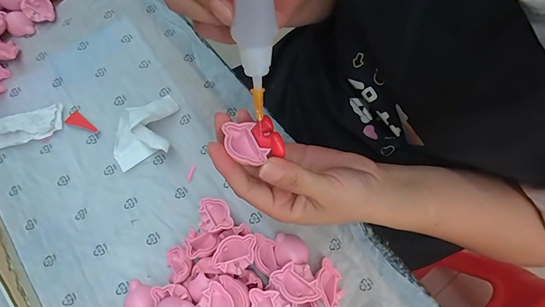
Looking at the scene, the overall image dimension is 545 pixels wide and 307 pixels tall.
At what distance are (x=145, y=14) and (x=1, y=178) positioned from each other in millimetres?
218

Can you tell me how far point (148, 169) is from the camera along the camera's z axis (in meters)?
0.30

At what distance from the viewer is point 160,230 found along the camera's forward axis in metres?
0.29

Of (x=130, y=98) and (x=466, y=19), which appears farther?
(x=130, y=98)

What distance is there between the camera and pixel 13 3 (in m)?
0.33

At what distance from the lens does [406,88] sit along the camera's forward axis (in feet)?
0.90

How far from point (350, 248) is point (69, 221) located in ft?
0.81

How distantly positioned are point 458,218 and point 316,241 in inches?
4.51

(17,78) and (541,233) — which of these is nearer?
(541,233)

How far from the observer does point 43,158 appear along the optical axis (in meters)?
0.31

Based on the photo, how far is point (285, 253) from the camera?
0.882 ft

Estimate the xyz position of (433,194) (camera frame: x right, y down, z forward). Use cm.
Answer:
(12.6, 3.2, 26.6)

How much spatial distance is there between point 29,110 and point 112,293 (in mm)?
194

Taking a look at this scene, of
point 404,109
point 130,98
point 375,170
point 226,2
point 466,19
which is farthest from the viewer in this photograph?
point 130,98

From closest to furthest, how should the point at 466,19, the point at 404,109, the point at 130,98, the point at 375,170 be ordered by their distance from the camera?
the point at 466,19 → the point at 375,170 → the point at 404,109 → the point at 130,98

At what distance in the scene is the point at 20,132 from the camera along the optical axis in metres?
0.31

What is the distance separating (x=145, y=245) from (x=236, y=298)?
0.306ft

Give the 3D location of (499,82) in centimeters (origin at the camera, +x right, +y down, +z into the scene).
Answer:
(13.2, -4.1, 19.8)

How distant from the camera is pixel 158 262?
0.927 feet

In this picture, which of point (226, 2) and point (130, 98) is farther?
point (130, 98)

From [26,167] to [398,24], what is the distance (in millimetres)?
355

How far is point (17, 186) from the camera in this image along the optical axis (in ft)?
0.98

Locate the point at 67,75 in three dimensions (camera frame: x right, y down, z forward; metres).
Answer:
(-0.213, -0.081, 0.328)
